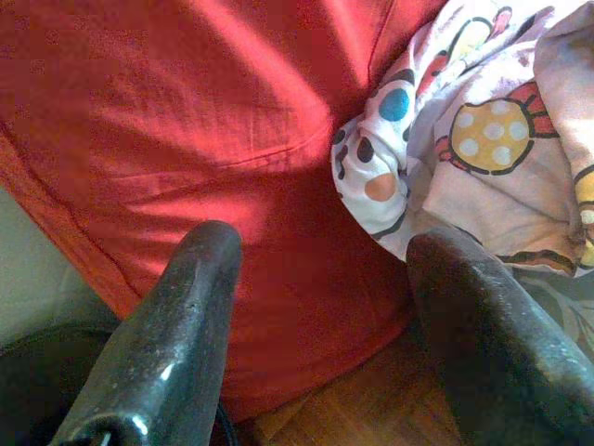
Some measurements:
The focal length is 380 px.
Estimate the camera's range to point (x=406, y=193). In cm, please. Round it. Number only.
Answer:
33
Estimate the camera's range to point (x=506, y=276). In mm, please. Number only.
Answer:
72
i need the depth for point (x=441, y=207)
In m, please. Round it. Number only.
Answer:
0.31
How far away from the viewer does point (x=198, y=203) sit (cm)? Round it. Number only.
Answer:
27
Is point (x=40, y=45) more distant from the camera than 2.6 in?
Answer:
Yes.
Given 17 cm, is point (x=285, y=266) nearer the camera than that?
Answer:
No.
